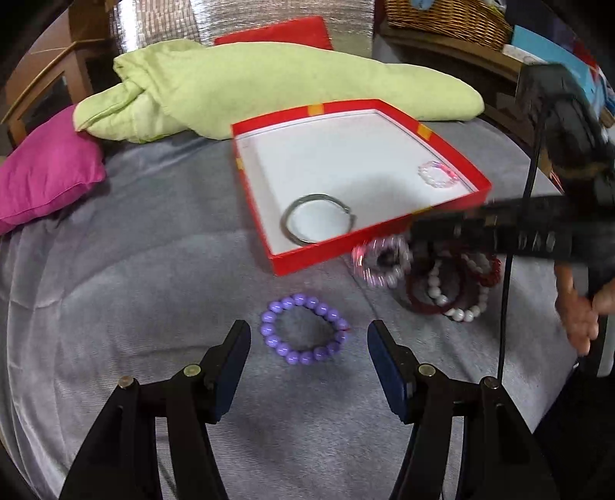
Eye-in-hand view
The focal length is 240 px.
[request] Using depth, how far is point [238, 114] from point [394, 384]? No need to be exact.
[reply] approx. 0.39 m
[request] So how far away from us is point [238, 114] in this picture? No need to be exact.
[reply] approx. 0.31 m
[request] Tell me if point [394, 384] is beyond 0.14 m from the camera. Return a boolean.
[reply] false
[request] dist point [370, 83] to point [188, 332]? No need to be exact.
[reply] approx. 0.46 m
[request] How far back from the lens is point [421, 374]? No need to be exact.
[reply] approx. 0.07 m
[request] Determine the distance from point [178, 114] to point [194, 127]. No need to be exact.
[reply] approx. 0.04 m
